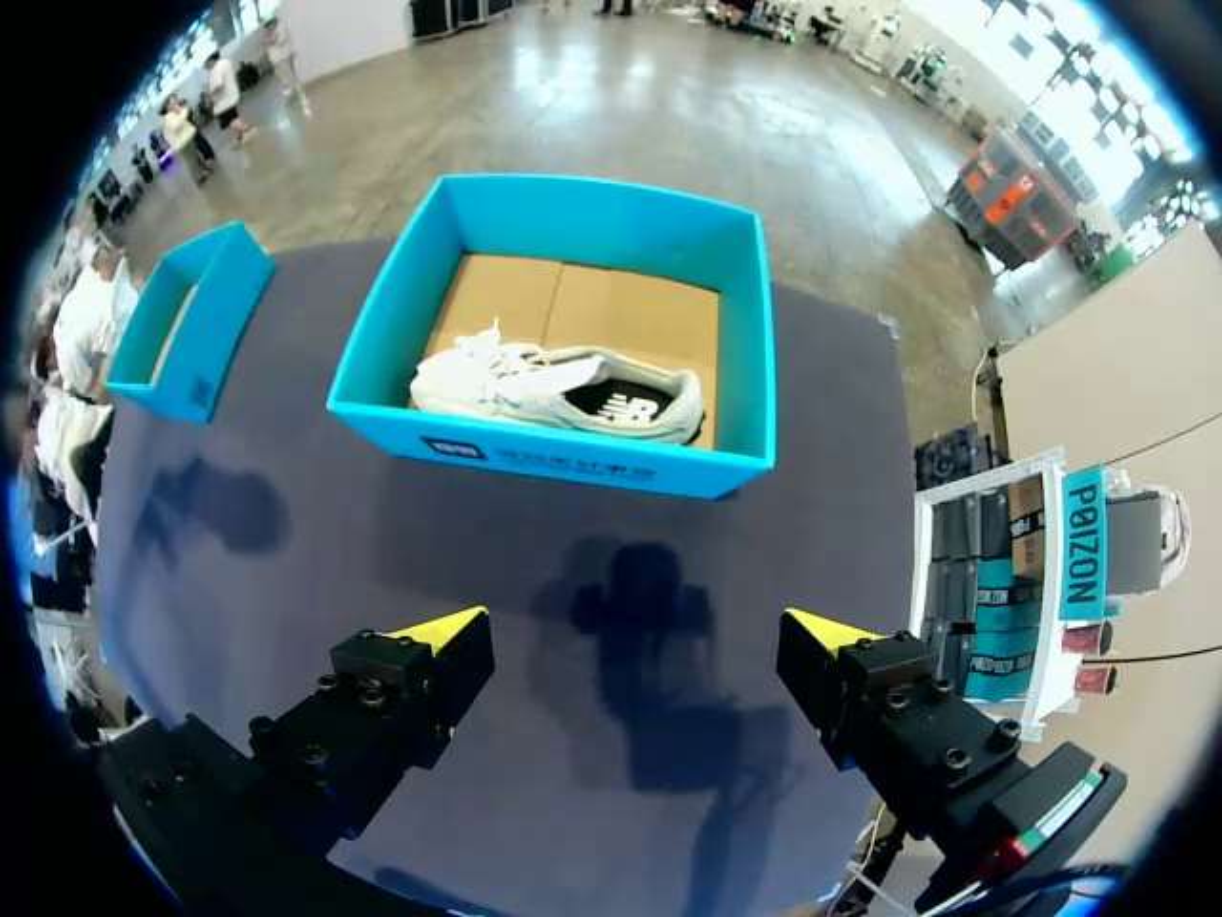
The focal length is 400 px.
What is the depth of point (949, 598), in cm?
101.4
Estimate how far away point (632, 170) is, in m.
1.613
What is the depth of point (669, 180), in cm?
162.5
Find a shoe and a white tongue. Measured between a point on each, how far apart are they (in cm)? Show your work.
Shoe: pixel (652, 400), depth ≈ 39.1 cm
White tongue: pixel (562, 377), depth ≈ 31.7 cm
Gap across the image ≈ 7.6 cm
Depth gap = 39.1 - 31.7 = 7.4 cm
Total distance = sqrt(gap across the image^2 + depth gap^2) = sqrt(7.6^2 + 7.4^2) = 10.6 cm
